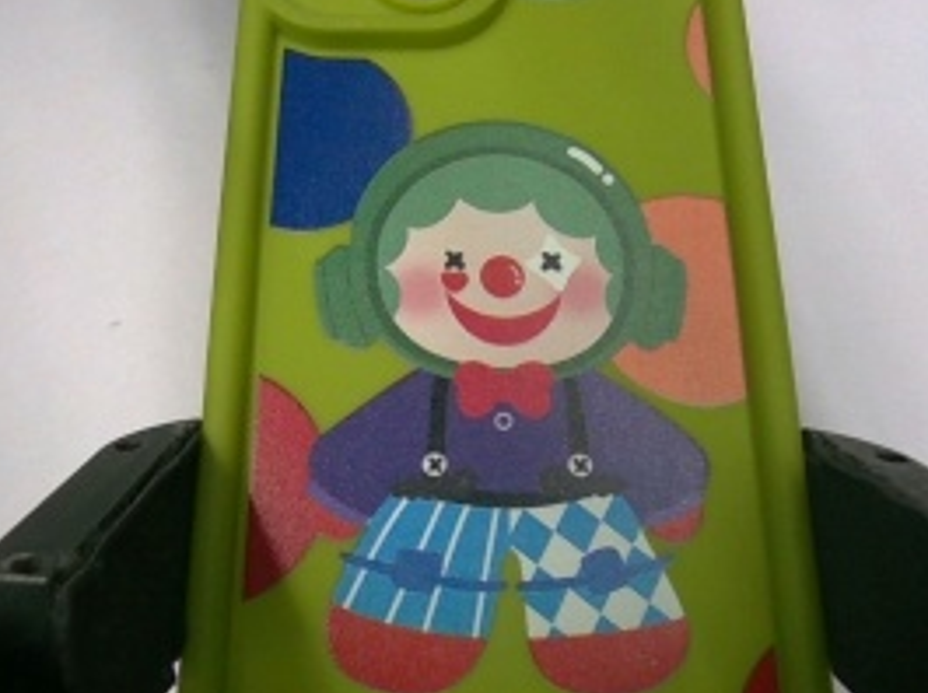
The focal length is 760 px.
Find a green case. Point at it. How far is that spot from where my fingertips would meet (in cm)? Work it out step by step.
Where the fingertips would meet: at (479, 454), depth ≈ 11.2 cm
Green case: at (506, 645), depth ≈ 7.7 cm
Forward = object depth − fingertip depth = 7.7 − 11.2 = -3.5 cm
Right of the fingertips ≈ 0.0 cm
Down from the fingertips ≈ 1.7 cm
Distance = √(forward² + right² + down²) = √((-3.5)² + 0.0² + 1.7²) = 3.9 cm
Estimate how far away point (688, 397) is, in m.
0.085
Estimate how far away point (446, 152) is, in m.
0.094
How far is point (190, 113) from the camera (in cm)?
18.6
